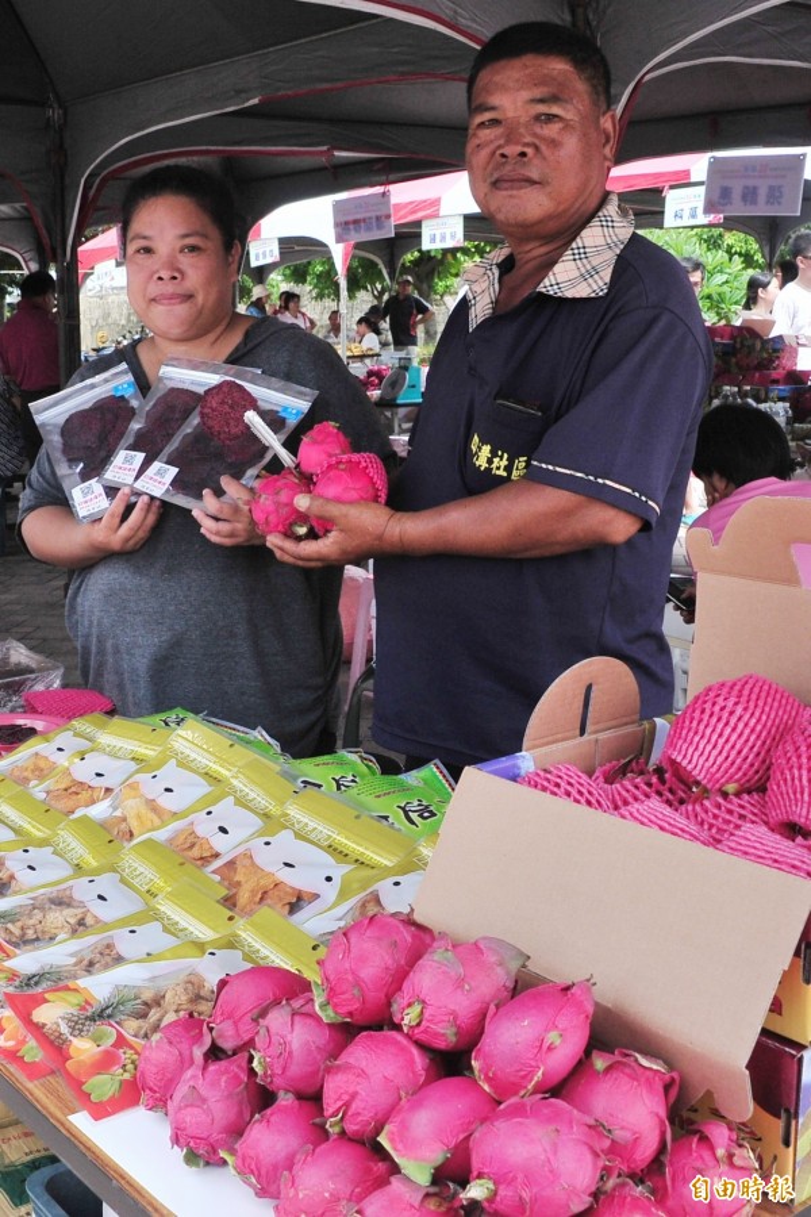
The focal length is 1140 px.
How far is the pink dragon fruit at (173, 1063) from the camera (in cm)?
98.3
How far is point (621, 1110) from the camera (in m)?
0.787
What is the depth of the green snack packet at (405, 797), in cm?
159.3
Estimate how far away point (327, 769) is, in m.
1.681
